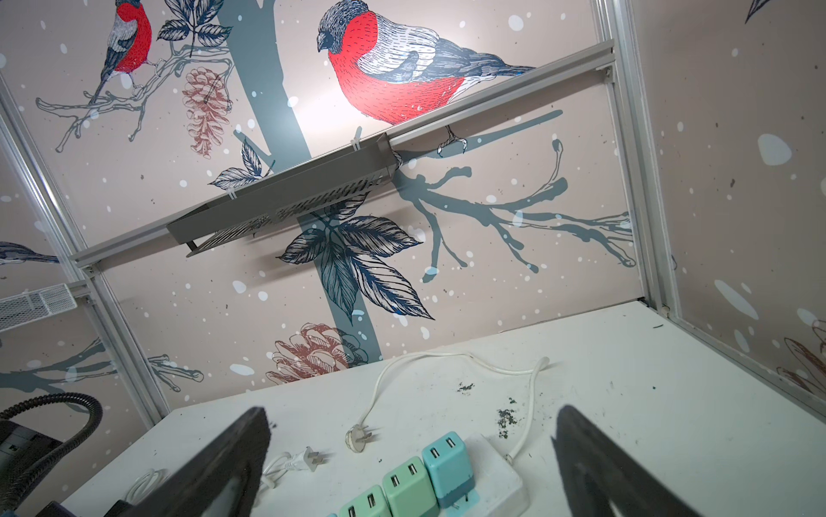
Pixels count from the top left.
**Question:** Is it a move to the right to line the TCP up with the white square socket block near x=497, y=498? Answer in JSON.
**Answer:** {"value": true}

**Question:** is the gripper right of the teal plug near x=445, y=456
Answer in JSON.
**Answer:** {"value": false}

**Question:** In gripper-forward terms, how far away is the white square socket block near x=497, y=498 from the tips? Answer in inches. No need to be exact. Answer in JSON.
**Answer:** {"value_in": 3}

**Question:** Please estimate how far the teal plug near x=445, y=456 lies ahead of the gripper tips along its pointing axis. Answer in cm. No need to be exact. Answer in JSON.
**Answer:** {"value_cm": 10}

